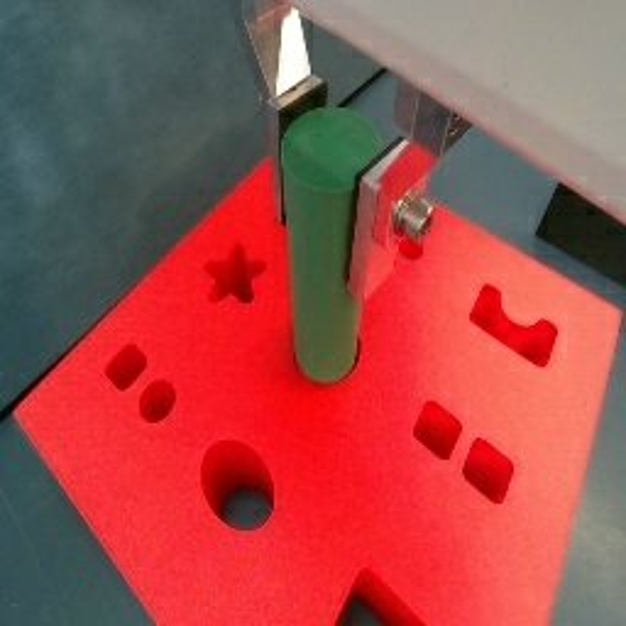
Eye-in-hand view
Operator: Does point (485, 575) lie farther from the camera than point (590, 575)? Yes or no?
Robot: No
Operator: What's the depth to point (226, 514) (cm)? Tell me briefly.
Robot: 20.6 cm from the camera.
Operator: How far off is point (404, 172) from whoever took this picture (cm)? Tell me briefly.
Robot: 10.8 cm or so.
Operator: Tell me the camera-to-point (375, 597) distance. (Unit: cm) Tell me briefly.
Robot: Point (375, 597) sits about 16.8 cm away.
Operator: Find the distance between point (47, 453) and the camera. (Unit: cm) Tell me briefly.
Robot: About 17.6 cm.
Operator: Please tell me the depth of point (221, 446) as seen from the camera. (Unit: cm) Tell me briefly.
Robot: Estimated at 18.0 cm.
